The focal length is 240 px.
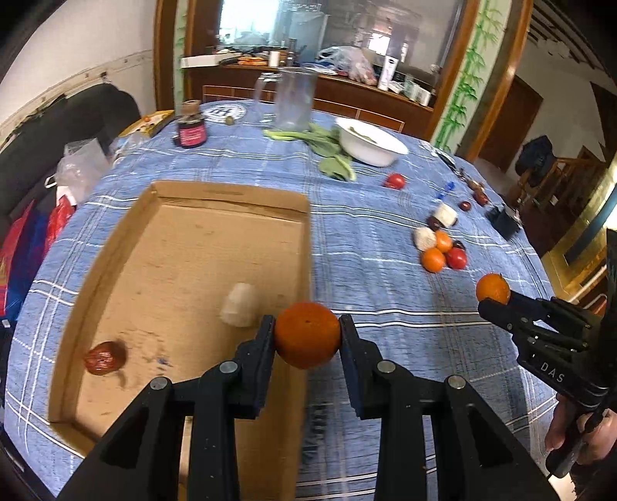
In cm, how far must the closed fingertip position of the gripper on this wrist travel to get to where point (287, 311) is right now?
2.4

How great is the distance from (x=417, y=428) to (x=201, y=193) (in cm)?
29.3

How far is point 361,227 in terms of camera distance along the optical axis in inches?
11.87

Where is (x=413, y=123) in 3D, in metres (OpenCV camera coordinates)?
(0.459, -0.590, 0.834)

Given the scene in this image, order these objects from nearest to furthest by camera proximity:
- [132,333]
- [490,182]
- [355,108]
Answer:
[132,333] → [355,108] → [490,182]

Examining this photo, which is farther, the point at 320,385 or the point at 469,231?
the point at 469,231

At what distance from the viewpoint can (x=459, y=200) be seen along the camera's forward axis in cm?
42.9

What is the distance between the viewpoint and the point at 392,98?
0.763m

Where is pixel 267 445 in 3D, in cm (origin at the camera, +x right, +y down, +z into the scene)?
(-3.0, 14.0, 13.6)

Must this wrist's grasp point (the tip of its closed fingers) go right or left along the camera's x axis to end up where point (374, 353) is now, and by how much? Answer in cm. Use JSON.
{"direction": "right", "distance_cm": 2.6}

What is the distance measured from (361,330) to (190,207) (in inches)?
9.78

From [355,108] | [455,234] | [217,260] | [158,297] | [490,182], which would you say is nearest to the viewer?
[158,297]

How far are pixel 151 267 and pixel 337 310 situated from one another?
0.644 ft

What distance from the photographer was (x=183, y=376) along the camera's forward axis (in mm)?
154

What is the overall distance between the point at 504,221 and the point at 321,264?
41.7cm

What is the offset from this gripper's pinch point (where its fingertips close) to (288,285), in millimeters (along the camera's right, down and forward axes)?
(-18, -10, 99)

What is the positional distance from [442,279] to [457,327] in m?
0.069

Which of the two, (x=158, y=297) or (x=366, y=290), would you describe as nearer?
(x=158, y=297)

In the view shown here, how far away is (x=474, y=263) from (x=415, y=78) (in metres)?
1.004

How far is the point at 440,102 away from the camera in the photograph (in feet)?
2.380

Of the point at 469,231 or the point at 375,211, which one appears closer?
the point at 375,211

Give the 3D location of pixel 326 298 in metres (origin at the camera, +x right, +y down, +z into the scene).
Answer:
(0.019, 0.038, 0.226)

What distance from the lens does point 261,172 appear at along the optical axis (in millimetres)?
309

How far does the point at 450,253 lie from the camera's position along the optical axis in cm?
28.4

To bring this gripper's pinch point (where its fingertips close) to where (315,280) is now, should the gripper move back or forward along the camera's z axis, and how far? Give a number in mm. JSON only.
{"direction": "forward", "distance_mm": 107}

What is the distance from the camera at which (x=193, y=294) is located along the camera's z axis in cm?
20.2

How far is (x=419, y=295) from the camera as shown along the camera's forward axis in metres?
0.251
